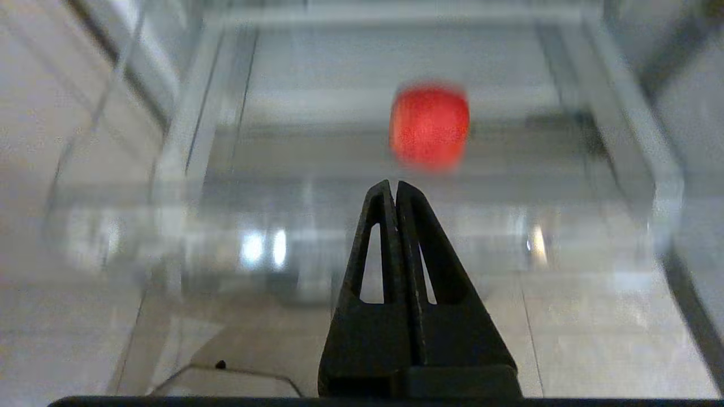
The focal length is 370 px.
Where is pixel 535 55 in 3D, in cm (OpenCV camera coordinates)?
(19.8, -17.3, 41.9)

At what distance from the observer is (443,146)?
309mm

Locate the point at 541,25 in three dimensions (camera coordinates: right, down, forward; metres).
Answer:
(0.202, -0.205, 0.413)

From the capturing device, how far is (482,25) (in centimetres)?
41.2

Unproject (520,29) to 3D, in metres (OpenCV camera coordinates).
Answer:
(0.178, -0.201, 0.416)

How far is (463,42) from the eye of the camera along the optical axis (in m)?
0.42

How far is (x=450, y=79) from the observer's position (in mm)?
421

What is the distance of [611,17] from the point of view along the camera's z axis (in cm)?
37.3

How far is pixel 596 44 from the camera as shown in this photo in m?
0.38

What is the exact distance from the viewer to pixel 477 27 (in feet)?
1.35

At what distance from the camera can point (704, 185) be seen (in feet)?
0.98

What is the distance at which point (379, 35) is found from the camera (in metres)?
0.42
